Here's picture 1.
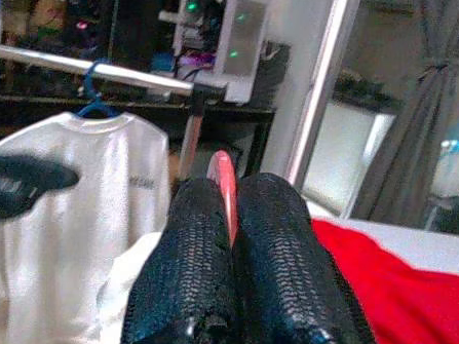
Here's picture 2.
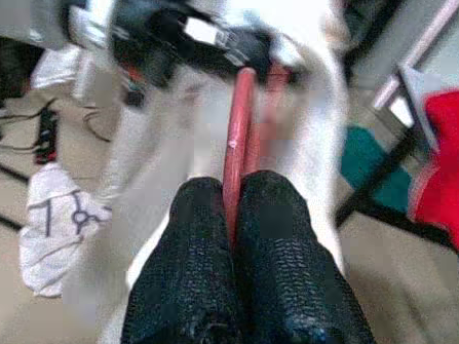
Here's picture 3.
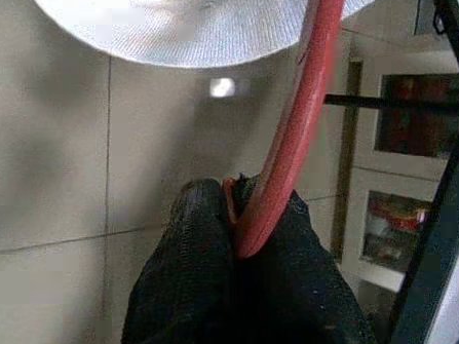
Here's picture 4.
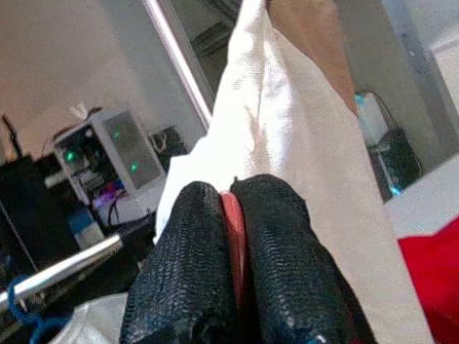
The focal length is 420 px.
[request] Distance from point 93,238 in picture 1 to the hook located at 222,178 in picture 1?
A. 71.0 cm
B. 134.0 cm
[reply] A.
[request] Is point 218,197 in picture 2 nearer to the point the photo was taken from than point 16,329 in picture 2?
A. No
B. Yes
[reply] B.
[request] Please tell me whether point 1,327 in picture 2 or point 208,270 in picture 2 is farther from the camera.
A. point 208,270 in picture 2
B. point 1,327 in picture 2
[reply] B.
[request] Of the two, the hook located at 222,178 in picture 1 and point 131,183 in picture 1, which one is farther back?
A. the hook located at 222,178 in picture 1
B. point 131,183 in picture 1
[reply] B.
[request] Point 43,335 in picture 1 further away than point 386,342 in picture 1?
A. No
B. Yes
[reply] B.
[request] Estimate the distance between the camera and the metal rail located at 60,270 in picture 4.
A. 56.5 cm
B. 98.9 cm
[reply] A.
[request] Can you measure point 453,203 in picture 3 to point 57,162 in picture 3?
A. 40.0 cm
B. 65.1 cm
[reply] B.
